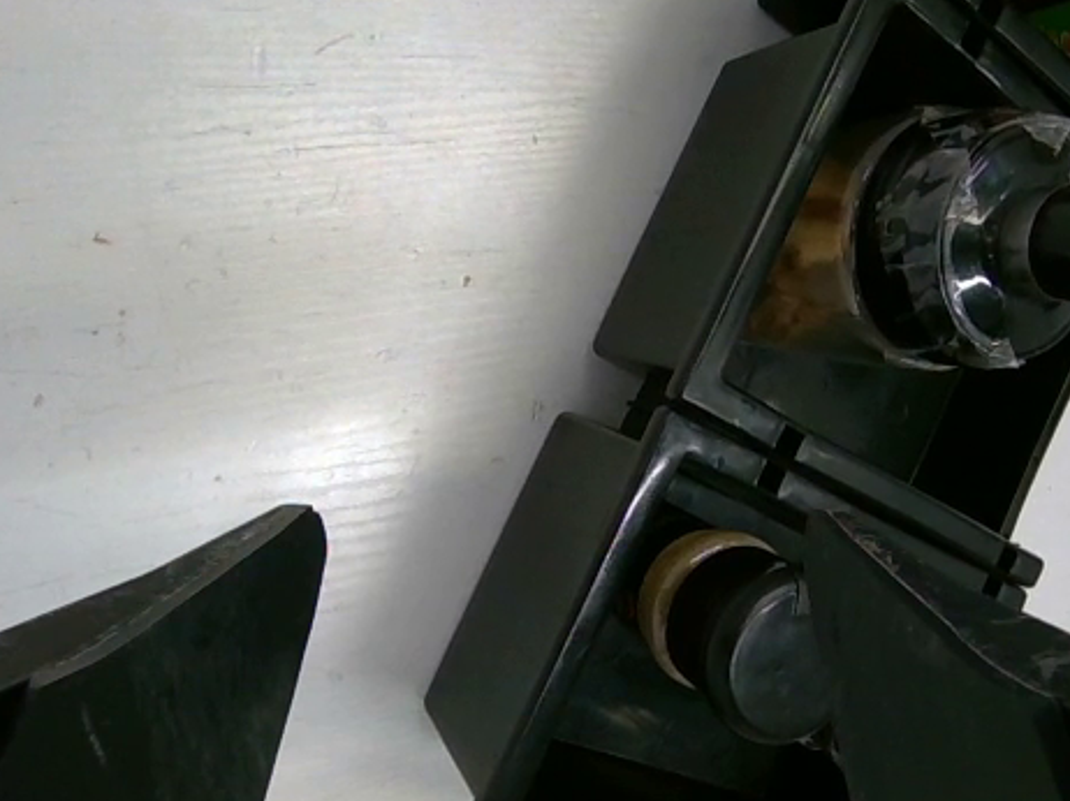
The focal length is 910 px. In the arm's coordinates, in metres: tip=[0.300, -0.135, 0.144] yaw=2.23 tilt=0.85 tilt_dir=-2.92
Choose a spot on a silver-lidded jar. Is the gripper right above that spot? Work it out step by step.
Silver-lidded jar: pixel (760, 637)
Spot straight below the gripper: (386, 433)
Offset right in the image ≈ 0.055 m
Offset up in the image ≈ -0.034 m
Image right, in the arm's axes = (cos(yaw), sin(yaw)) = (cos(2.23), sin(2.23)) = (-0.612, 0.790)
Image up, in the arm's axes = (-sin(yaw), cos(yaw)) = (-0.790, -0.612)
Move = offset right * image right + offset up * image up = 0.055 * (-0.612, 0.790) + (-0.034) * (-0.790, -0.612) = (-0.007, 0.064) m
New position = tip + move = (0.300, -0.135) + (-0.007, 0.064) = (0.293, -0.071) m
Distance to move = sqrt((-0.007)^2 + 0.064^2) = 0.064 m
Lined up (within 0.02 m)? 0.064 >= 0.02, so no
